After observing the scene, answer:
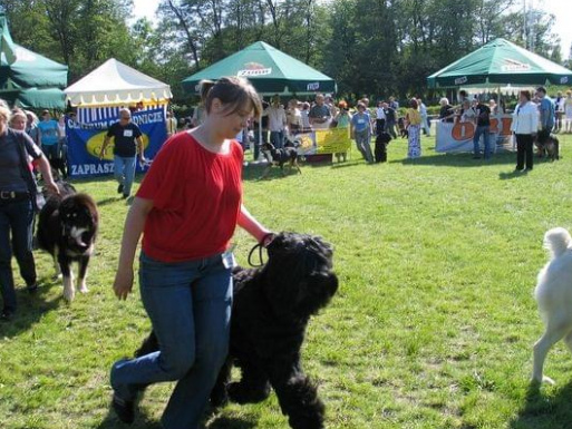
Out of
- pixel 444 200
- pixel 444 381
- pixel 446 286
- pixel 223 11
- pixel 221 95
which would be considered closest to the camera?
pixel 221 95

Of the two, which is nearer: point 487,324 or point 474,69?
point 487,324

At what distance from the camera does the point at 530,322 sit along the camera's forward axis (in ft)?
16.7

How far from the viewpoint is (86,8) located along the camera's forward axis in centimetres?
5465

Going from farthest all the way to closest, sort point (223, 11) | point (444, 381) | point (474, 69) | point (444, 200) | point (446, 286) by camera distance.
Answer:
point (223, 11) → point (474, 69) → point (444, 200) → point (446, 286) → point (444, 381)

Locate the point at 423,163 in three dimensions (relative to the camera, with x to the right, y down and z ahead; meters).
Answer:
(4.01, -1.50, 17.35)

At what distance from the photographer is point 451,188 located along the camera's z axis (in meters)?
12.3

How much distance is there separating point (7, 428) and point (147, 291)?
1.52 meters

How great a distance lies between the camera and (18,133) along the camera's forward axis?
578 cm

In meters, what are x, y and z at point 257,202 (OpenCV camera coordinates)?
(-0.59, -0.25, 11.96)

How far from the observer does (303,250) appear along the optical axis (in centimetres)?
311

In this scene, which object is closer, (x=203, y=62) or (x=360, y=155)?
(x=360, y=155)

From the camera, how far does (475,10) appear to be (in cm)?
6273

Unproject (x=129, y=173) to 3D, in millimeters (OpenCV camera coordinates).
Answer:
(-3366, -888, 12661)

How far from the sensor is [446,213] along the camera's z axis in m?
9.82

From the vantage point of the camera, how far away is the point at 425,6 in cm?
6264

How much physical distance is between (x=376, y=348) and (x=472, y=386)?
871 millimetres

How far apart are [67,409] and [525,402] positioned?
119 inches

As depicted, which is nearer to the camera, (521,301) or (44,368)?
(44,368)

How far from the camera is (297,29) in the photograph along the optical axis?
62301 millimetres

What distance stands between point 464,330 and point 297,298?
8.18 feet

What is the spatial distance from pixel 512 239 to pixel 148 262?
612cm

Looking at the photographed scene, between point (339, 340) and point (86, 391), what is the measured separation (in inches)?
79.7
